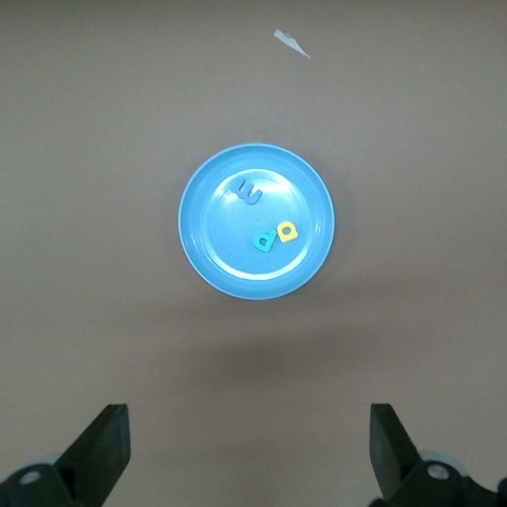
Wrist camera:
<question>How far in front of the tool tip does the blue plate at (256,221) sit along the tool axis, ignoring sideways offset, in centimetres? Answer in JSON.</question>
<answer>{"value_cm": 38.4}</answer>
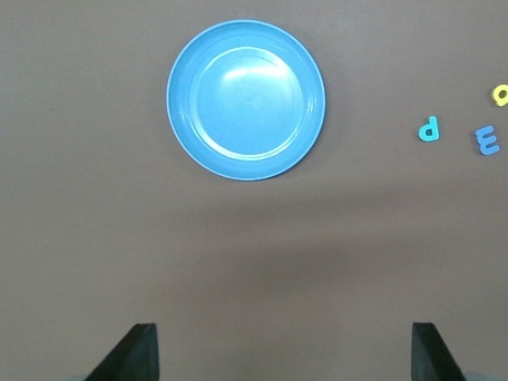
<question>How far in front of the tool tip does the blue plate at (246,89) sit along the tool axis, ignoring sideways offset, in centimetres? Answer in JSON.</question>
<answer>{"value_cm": 40.2}</answer>
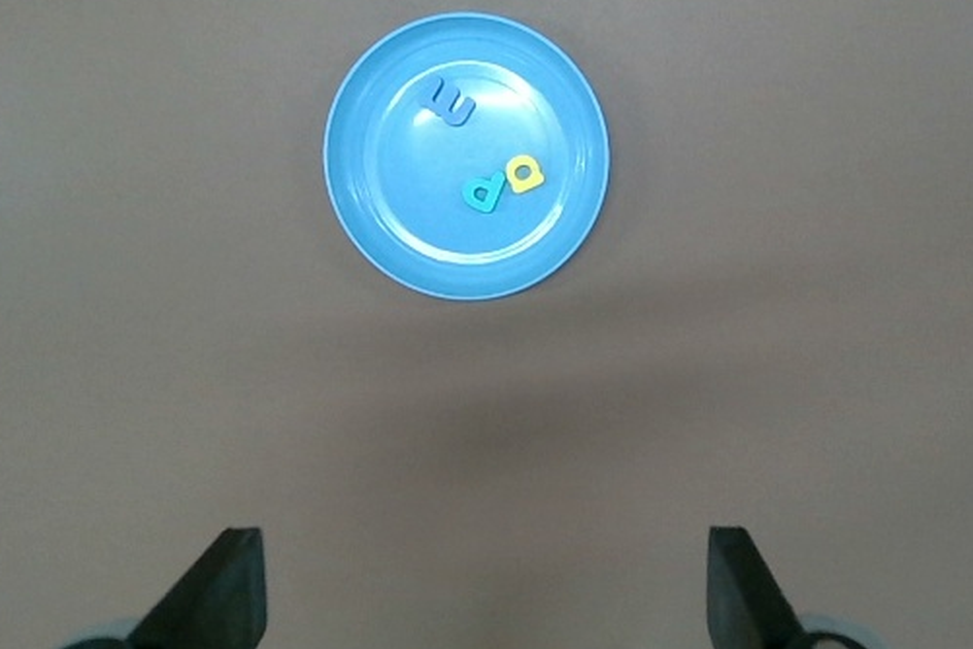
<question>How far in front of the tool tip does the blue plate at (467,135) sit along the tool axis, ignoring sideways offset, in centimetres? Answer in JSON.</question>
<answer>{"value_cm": 38.7}</answer>
